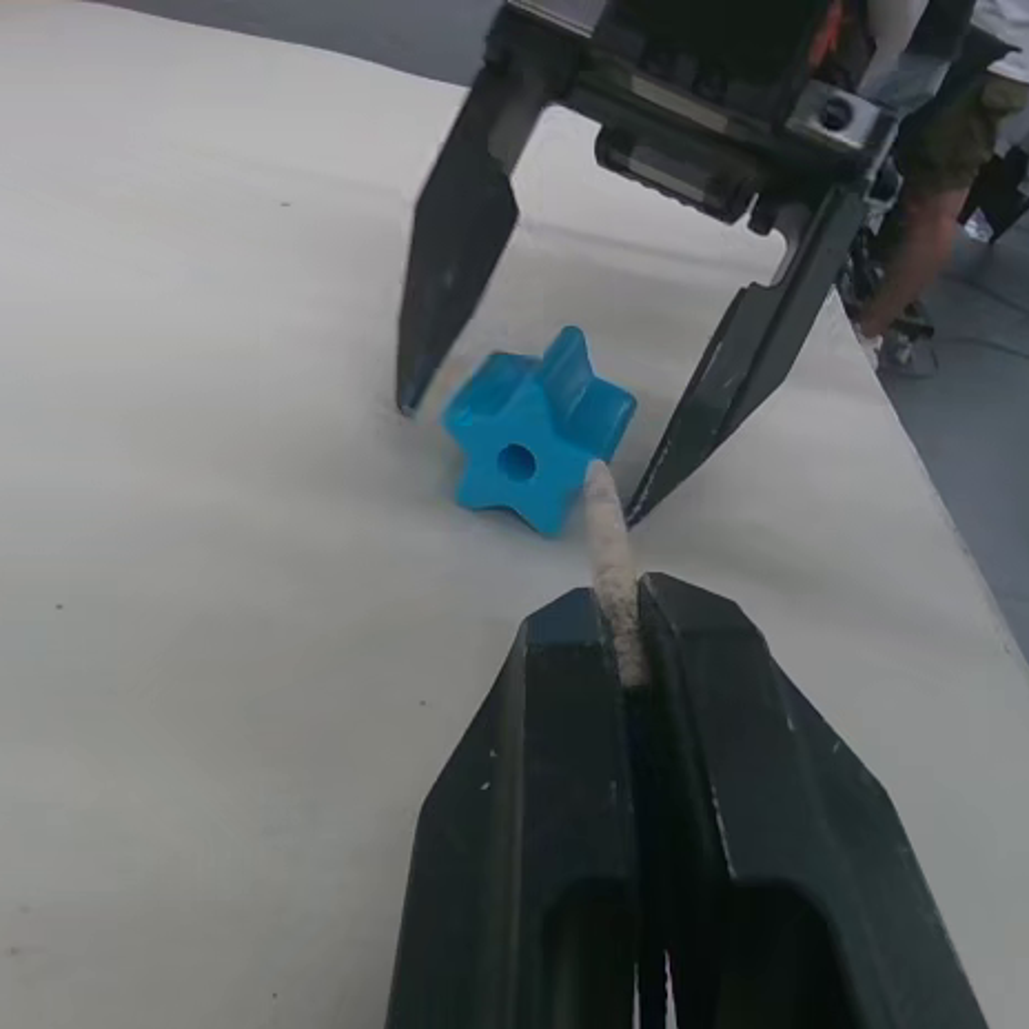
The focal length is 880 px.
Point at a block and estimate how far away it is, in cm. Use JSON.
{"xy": [531, 426], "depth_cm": 15.4}
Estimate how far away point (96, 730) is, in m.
0.115
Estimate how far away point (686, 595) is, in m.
0.086
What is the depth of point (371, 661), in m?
0.132
